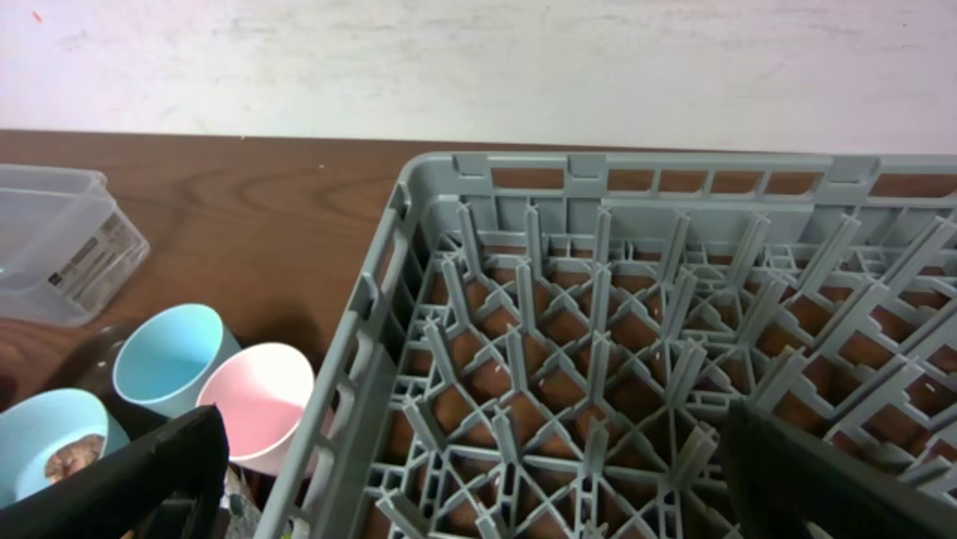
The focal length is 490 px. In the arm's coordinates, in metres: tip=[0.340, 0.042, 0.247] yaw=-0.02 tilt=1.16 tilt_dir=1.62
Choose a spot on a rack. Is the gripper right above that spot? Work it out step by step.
Rack: at (628, 300)
Going straight down, the gripper lands: below the image
Offset right in the image ≈ 0.086 m
Offset up in the image ≈ 0.198 m
Image right, in the arm's axes = (cos(yaw), sin(yaw)) = (cos(-0.02), sin(-0.02)) = (1.000, -0.020)
Image up, in the arm's axes = (-sin(yaw), cos(yaw)) = (0.020, 1.000)
Move = offset right * image right + offset up * image up = 0.086 * (1.000, -0.020) + 0.198 * (0.020, 1.000) = (0.090, 0.196) m
New position = tip + move = (0.340, 0.042) + (0.090, 0.196) = (0.430, 0.238) m
Distance to move = sqrt(0.090^2 + 0.196^2) = 0.216 m
Lined up (within 0.02 m)? 0.216 >= 0.02, so no
